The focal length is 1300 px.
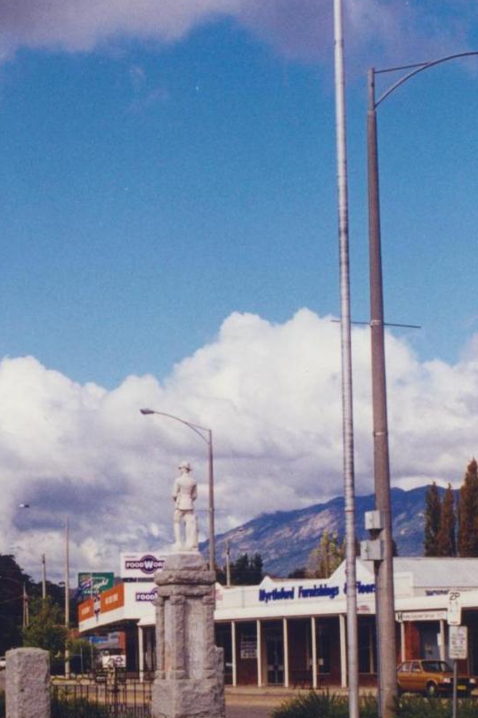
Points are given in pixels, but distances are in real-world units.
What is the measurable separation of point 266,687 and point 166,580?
34.9 metres

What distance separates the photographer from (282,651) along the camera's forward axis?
5948cm

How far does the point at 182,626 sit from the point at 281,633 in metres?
34.6

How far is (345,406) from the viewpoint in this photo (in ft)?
69.8

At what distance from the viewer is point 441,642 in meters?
49.1

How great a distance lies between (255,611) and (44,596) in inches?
914

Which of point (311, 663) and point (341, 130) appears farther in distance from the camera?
point (311, 663)

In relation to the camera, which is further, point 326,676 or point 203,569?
point 326,676

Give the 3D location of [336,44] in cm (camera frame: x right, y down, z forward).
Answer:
(160, -520, 2212)

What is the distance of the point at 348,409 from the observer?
69.9 ft

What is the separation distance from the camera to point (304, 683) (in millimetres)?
57174

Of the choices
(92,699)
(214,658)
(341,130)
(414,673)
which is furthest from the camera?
(414,673)

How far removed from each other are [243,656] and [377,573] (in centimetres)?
4073

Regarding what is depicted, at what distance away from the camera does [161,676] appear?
86.2 ft

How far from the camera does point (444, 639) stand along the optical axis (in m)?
48.7

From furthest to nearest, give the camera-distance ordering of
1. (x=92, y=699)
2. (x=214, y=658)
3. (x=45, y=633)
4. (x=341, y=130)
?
(x=45, y=633) > (x=92, y=699) > (x=214, y=658) > (x=341, y=130)

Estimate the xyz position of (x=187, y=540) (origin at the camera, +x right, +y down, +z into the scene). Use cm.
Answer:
(-110, 390, 2774)

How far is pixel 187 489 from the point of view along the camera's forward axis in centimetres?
2790

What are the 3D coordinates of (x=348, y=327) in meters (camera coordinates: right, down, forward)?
(1.76, -0.49, 21.21)

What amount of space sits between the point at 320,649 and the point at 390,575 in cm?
3451

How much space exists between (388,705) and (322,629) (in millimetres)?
34191

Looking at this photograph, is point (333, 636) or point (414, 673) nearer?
point (414, 673)

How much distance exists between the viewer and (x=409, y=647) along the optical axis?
50896 millimetres
